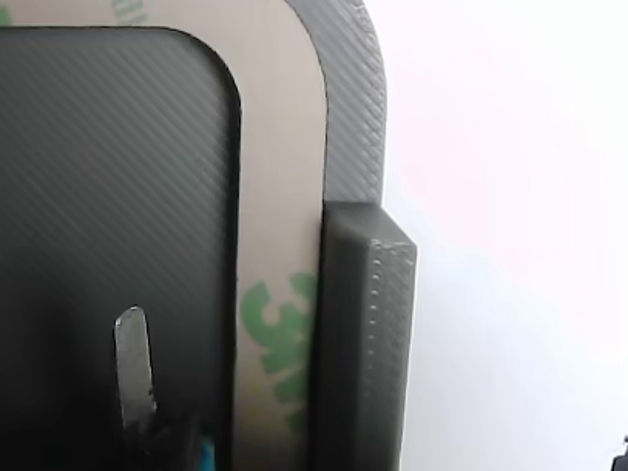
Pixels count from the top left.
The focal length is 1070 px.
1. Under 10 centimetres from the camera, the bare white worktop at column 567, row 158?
No
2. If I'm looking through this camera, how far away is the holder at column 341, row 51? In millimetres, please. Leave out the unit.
141
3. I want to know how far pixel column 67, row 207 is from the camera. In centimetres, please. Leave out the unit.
14.2
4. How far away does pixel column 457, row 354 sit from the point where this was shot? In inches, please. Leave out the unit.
8.5
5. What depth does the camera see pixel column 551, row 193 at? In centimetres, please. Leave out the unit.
21.0
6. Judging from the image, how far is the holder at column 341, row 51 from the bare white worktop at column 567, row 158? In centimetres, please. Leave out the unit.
8.3
